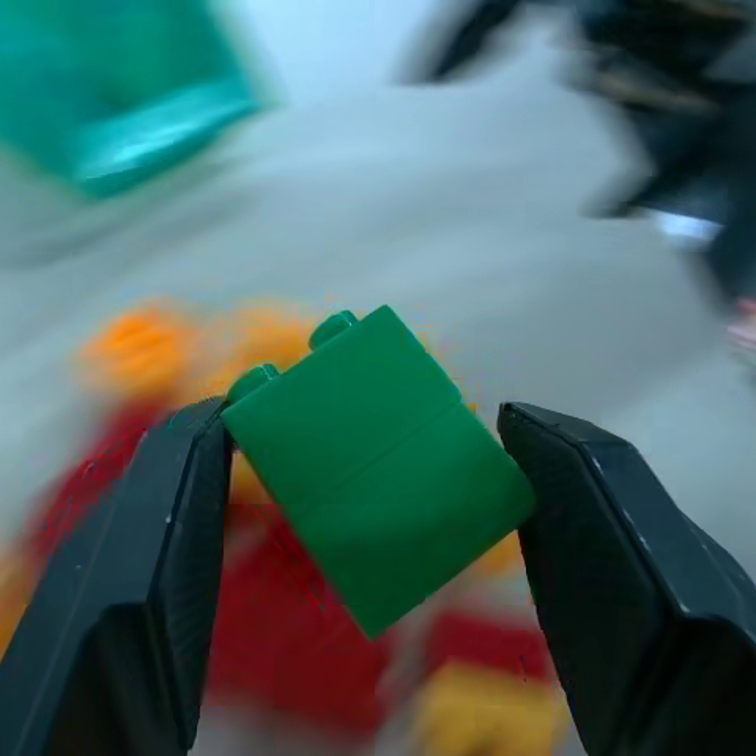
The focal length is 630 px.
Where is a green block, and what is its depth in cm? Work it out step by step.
Pixel: (385, 473)
Opposite edges: (307, 357), (456, 572)
Apparent span = sqrt((456 - 307)**2 + (572 - 357)**2) = 262 px
True span ~ 3.7 cm
Distance from the camera = focal length * true span / apparent span = 630 * 3.7 / 262 = 8.9 cm
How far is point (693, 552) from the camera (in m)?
0.062
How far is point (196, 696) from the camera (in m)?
0.073
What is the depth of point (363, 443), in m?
0.090
